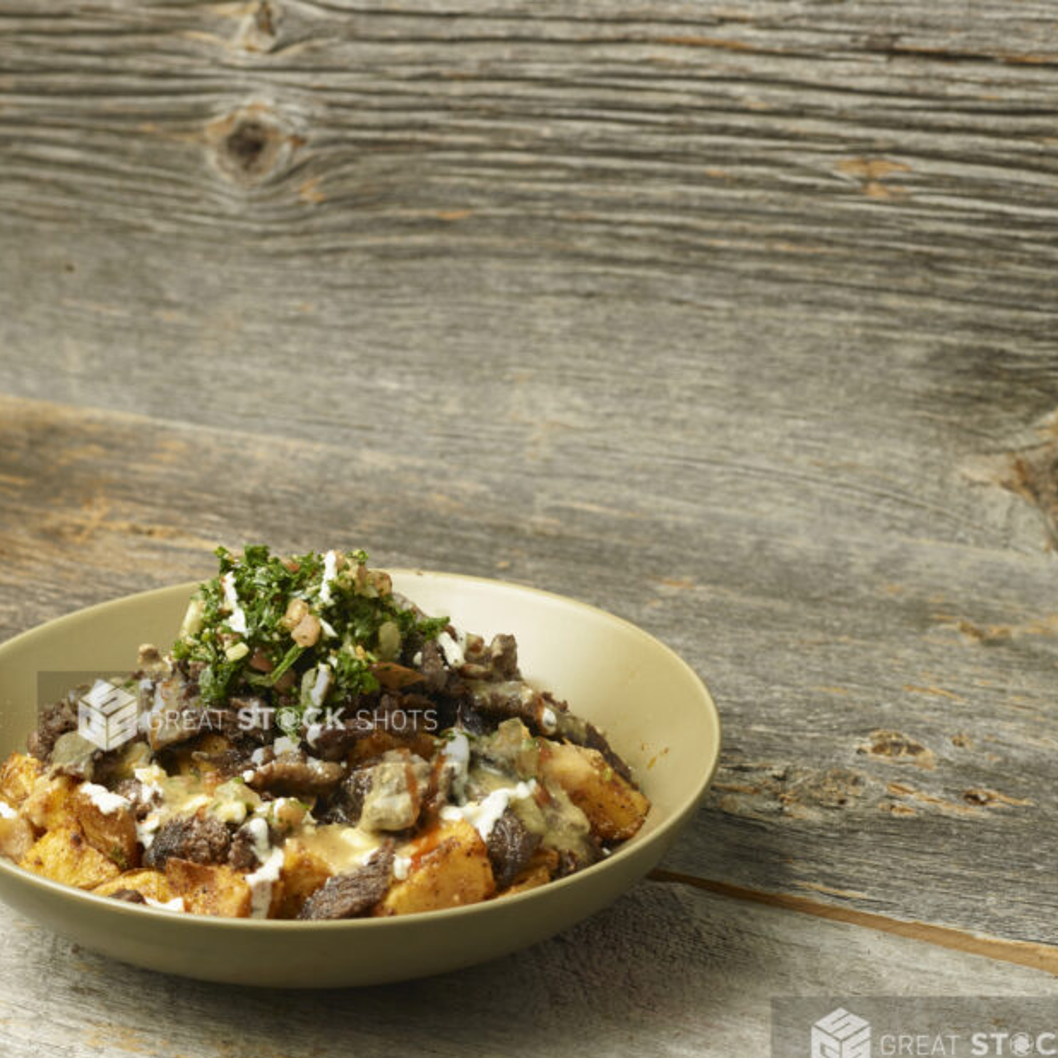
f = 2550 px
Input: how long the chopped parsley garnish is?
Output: about 0.074 meters
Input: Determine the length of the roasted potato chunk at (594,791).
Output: about 0.036 meters
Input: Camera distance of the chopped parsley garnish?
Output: about 0.711 meters
